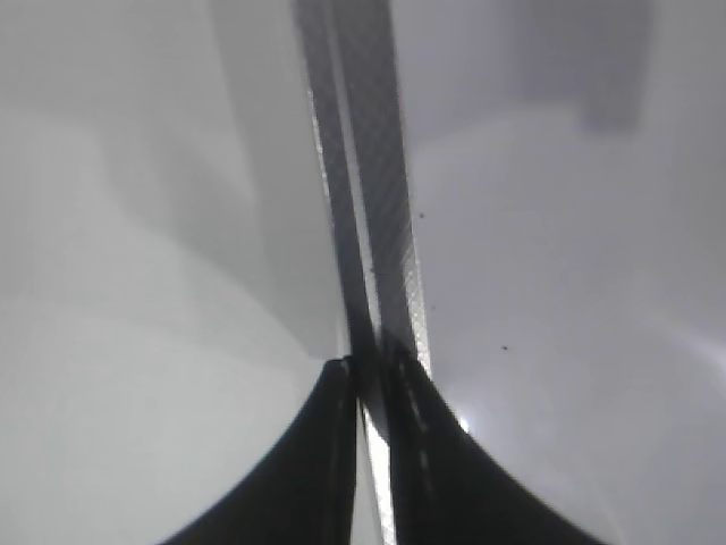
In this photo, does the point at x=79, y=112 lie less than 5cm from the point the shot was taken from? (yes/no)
no

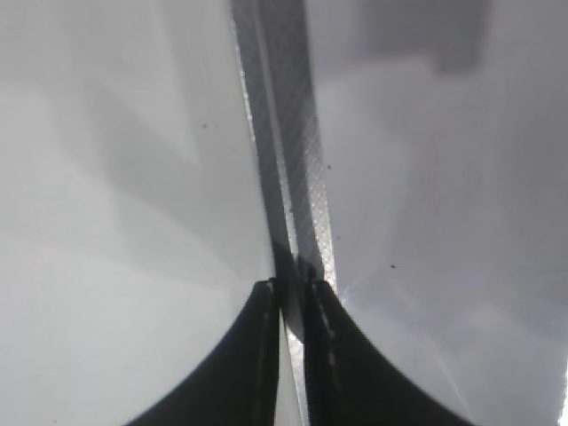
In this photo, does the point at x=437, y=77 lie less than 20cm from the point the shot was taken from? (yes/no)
yes

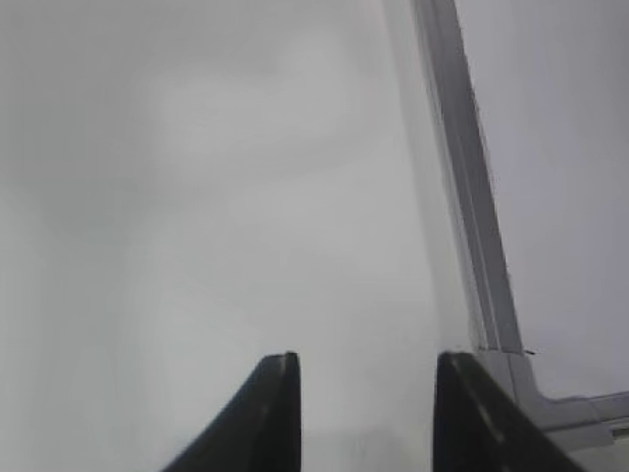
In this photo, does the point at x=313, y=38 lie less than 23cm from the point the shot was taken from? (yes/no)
no

